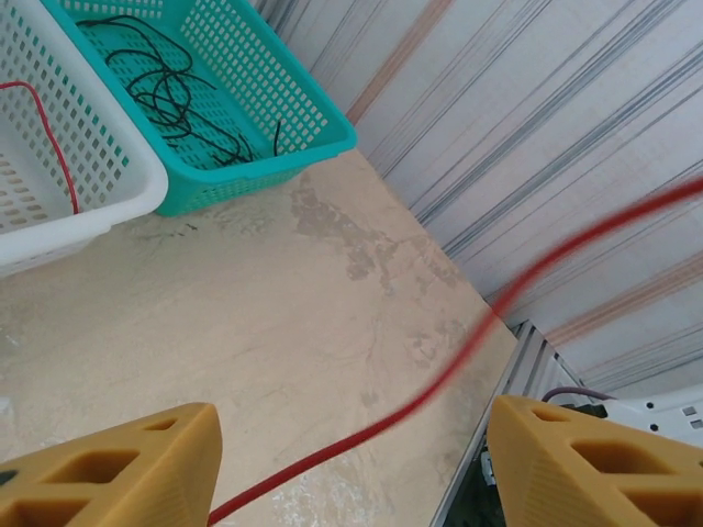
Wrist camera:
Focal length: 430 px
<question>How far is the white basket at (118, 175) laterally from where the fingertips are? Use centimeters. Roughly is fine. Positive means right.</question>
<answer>-18</answer>
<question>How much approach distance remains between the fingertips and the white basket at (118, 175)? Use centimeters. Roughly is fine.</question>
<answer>25</answer>
